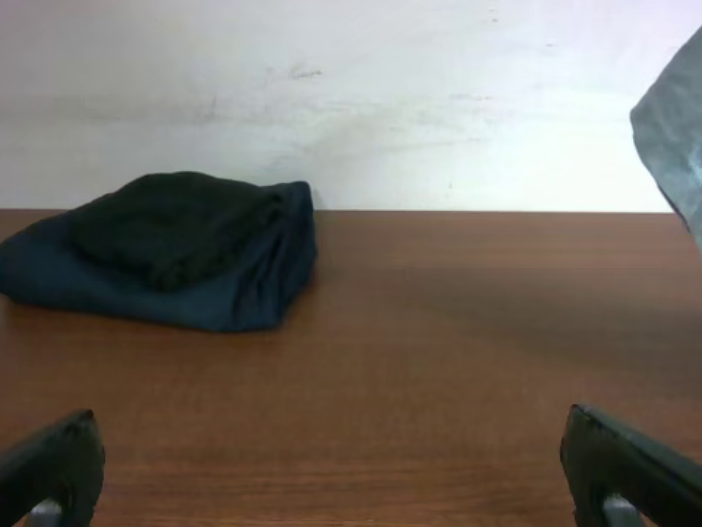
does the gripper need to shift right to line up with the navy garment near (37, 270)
no
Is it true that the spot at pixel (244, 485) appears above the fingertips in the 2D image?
no
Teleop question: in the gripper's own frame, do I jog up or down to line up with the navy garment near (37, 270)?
down
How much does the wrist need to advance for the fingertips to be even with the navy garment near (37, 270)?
294 millimeters
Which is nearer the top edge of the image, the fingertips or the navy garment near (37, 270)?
the navy garment near (37, 270)
